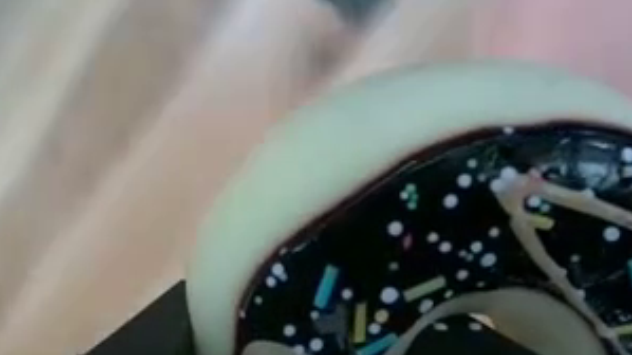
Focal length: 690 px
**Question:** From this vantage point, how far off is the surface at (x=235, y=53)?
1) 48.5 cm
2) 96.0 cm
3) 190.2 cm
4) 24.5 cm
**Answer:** 4)

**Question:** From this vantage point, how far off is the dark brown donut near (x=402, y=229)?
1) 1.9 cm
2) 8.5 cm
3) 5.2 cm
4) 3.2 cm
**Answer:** 2)

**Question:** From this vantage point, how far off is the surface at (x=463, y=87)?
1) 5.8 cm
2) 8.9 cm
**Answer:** 2)

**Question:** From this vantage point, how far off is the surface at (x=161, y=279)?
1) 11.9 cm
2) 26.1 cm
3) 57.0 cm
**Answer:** 2)

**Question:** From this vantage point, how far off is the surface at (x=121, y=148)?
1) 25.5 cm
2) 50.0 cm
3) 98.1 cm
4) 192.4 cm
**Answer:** 1)

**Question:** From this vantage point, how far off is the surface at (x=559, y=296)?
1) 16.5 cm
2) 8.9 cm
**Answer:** 2)

